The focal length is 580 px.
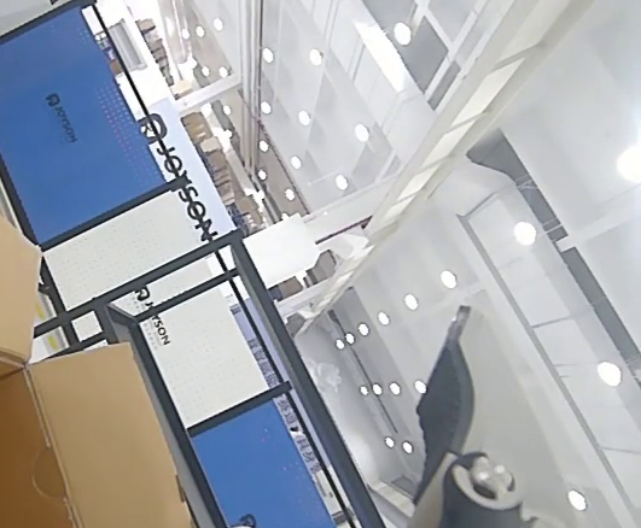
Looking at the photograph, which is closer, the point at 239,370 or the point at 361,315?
the point at 239,370

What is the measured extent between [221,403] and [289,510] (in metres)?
0.696

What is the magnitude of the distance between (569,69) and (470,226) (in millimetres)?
1687

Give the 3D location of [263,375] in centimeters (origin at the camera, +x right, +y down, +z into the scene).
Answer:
(-32.1, 64.8, 336.7)

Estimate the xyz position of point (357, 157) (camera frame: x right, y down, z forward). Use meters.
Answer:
(0.387, -1.155, 6.610)

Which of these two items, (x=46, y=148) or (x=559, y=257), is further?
(x=559, y=257)

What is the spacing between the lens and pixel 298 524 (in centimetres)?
318.4

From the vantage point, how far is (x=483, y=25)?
17.611 feet

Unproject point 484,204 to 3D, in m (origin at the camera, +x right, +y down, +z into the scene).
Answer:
(1.633, -0.602, 6.472)

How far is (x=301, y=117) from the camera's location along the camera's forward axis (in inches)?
261.77

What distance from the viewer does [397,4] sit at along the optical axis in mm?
5704

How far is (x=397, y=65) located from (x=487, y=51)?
0.858 meters

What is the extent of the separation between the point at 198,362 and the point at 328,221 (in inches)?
126.09

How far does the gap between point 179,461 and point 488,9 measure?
497.5 centimetres

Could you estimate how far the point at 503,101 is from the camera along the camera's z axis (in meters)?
5.846

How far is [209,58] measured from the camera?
6.141 m

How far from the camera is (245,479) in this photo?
3.204 metres

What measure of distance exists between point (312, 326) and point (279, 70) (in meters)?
2.851

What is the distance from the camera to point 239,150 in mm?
6491

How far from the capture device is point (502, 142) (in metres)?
6.345
